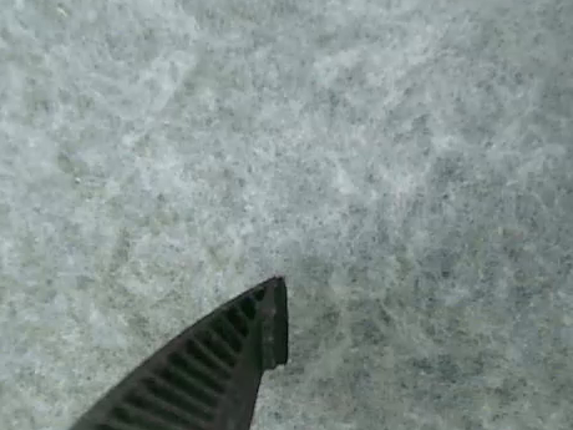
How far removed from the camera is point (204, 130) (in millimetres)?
128

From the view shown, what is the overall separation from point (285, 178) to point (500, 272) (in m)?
0.056

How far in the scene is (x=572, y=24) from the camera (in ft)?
0.411

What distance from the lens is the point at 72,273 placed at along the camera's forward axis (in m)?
0.131

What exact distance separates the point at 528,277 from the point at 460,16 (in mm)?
63

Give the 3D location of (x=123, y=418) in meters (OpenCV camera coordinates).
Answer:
(-0.024, 0.031, 0.087)

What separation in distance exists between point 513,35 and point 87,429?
0.116 metres

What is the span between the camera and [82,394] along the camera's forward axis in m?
0.134

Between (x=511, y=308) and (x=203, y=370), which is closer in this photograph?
(x=203, y=370)

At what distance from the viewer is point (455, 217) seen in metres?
0.130

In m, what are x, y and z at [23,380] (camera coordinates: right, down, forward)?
(-0.060, 0.038, 0.133)

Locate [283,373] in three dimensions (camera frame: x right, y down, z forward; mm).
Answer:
(-1, 37, 134)

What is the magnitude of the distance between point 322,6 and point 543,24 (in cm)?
5.1

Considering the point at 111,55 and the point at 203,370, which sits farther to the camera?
the point at 111,55

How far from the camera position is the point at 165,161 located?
0.128 meters

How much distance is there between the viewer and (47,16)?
12.5cm

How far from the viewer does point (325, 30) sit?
0.411 ft

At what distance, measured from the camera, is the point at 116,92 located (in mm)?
127

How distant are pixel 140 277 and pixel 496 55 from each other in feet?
0.315

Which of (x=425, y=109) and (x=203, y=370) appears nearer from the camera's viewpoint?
(x=203, y=370)

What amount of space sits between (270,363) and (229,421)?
1.00 inches
